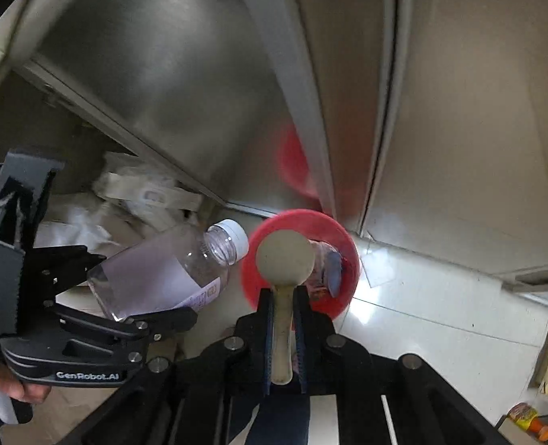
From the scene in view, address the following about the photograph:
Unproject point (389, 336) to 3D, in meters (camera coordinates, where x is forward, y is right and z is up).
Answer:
(0.515, 0.287, -0.285)

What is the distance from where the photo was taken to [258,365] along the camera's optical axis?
0.241 feet

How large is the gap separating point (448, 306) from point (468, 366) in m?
0.21

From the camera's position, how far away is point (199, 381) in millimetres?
62

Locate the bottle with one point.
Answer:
(160, 275)

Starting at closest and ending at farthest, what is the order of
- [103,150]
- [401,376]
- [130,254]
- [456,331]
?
[401,376] < [130,254] < [103,150] < [456,331]

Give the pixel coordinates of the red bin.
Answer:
(345, 275)

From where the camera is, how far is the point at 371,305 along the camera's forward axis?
54.6 cm

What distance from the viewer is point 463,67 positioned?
5.6cm

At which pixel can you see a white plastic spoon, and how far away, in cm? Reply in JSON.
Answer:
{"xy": [285, 267], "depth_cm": 11.8}

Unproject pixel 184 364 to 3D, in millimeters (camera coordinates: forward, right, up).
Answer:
(71, -32, -49)

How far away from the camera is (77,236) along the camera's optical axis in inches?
13.80

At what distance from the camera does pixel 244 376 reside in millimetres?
70

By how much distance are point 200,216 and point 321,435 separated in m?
0.65

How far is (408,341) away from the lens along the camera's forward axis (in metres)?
0.50

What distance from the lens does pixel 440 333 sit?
477mm

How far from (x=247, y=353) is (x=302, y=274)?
0.05 m

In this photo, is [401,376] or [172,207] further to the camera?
[172,207]

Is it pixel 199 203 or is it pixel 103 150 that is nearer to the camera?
pixel 103 150

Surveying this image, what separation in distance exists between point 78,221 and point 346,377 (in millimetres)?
506
